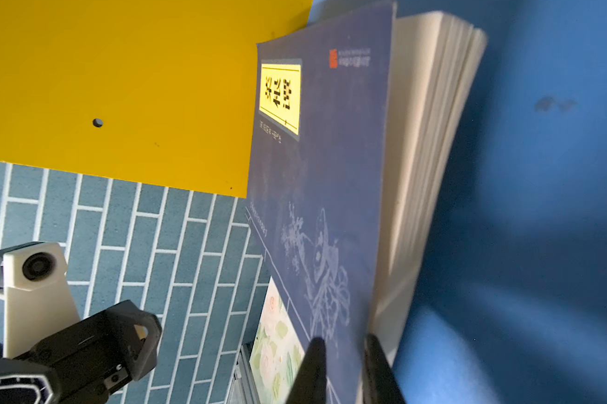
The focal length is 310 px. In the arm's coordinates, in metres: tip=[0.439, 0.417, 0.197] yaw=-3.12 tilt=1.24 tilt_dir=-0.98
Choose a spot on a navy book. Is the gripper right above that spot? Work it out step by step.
Navy book: at (320, 152)
Spot straight below the gripper: (421, 349)
Offset right in the image ≈ -0.006 m
Offset up in the image ≈ 0.066 m
Image right, in the arm's axes = (cos(yaw), sin(yaw)) = (cos(-3.12), sin(-3.12)) = (-1.000, -0.022)
Image up, in the arm's axes = (-sin(yaw), cos(yaw)) = (0.022, -1.000)
Move = offset right · image right + offset up · image up = -0.006 · (-1.000, -0.022) + 0.066 · (0.022, -1.000) = (0.007, -0.066) m
Target = tip + move = (0.439, 0.417) + (0.007, -0.066) = (0.446, 0.351) m
Distance to move = √(0.007² + (-0.066)²) = 0.066 m
Lined up (within 0.02 m)? 0.066 ≥ 0.02, so no
